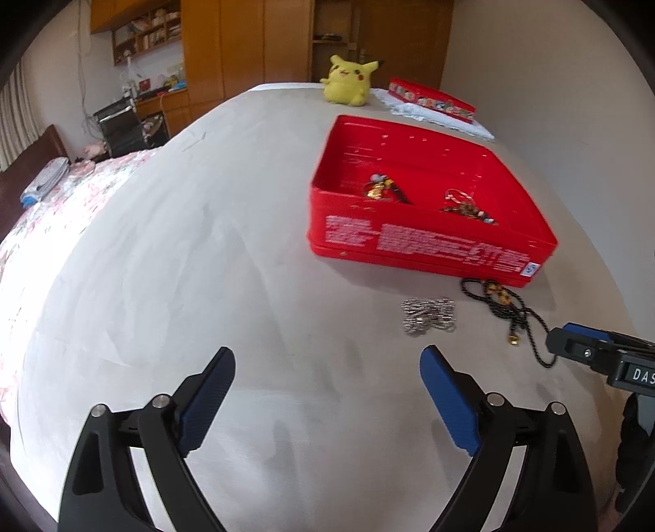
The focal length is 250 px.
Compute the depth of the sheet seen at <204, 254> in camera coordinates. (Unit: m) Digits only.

0.217

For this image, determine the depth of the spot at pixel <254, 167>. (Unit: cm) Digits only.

32.1

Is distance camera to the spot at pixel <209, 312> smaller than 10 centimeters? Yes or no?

no

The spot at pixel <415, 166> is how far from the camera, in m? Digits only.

0.348

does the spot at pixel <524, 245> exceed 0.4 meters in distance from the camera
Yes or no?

no

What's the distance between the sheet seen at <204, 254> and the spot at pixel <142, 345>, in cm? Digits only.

10.3

